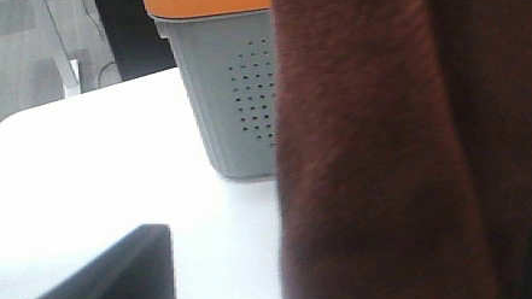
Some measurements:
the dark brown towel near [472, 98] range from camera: 11.8 centimeters
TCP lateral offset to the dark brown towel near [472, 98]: 2.4 centimeters right
